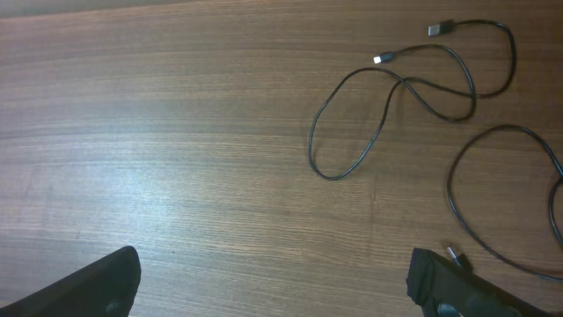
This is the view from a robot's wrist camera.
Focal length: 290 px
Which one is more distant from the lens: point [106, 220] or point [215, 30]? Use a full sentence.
Depth comparison of point [106, 220] and point [215, 30]: the farther is point [215, 30].

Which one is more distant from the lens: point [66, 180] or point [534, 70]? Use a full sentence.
Depth comparison of point [66, 180] and point [534, 70]: the farther is point [66, 180].

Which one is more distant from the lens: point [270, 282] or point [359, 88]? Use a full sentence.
Depth comparison of point [270, 282] and point [359, 88]: the farther is point [359, 88].

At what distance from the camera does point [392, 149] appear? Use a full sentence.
In this image, the depth of point [392, 149] is roughly 347mm.

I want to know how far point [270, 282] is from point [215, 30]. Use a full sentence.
Measured point to point, point [270, 282] and point [215, 30] are 372mm apart.

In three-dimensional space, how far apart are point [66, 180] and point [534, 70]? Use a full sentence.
The distance separating point [66, 180] and point [534, 70] is roughly 639mm.

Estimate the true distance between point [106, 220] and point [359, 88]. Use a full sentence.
Point [106, 220] and point [359, 88] sit about 380mm from each other.

